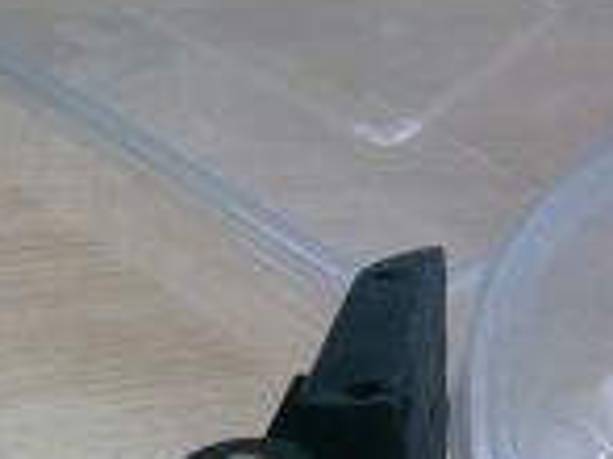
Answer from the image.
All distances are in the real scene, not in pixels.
Pixel <339, 402> and pixel <402, 31> are 8 in apart.
In camera coordinates, pixel <64, 156> has a depth of 9 in.
The distance separating pixel <64, 156> and pixel <477, 177> is roughly 4 in.
